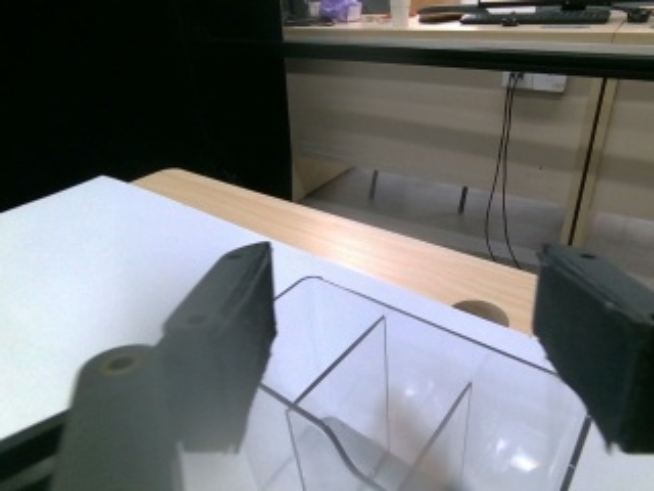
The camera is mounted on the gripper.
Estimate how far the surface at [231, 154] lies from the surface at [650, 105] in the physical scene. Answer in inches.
approximately 49 in
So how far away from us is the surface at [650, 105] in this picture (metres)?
approximately 1.06 m
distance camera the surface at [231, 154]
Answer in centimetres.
approximately 155 cm
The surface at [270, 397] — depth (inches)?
approximately 6 in
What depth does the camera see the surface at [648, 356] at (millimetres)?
approximately 63 mm
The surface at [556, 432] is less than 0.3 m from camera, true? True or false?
true
